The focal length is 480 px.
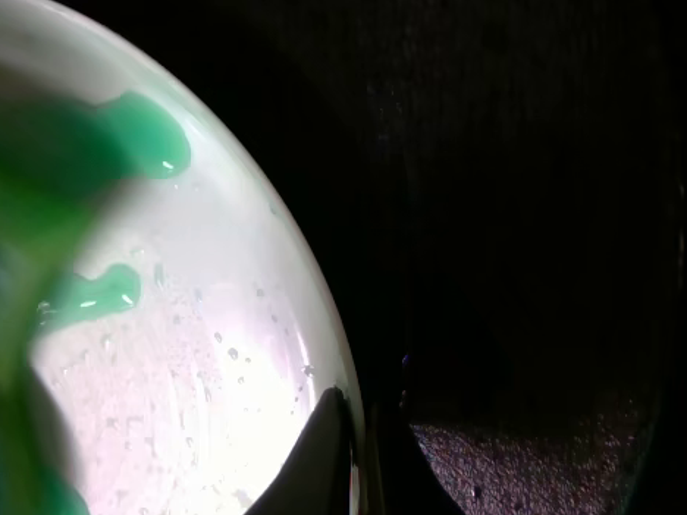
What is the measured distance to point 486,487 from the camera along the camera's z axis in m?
0.10

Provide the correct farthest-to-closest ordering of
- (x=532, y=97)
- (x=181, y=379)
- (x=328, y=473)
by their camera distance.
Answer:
(x=181, y=379)
(x=532, y=97)
(x=328, y=473)

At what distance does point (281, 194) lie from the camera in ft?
0.32

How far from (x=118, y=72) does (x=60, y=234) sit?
4.1 cm

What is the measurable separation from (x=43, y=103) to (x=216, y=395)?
7.4 cm

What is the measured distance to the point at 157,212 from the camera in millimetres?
103

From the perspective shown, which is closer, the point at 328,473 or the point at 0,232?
the point at 328,473

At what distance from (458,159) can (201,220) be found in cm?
5.4

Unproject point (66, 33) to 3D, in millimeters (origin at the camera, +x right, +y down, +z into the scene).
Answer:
(-56, -46, 97)

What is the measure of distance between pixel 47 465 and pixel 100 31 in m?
0.10

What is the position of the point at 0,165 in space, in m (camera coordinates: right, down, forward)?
(-0.080, -0.021, 0.111)

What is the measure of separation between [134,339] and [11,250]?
3.9 cm

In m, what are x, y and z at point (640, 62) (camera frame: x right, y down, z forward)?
(0.051, -0.033, 0.079)

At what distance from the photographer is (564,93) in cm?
8.3

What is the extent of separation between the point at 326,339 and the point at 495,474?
4.4cm

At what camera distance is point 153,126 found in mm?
98

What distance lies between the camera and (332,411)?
0.08m

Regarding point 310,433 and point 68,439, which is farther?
point 68,439

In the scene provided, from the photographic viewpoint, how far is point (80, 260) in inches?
4.37

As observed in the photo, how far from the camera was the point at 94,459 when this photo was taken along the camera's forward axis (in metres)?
0.12

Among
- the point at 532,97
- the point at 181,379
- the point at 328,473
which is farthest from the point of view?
the point at 181,379

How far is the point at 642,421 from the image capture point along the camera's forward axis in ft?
0.29
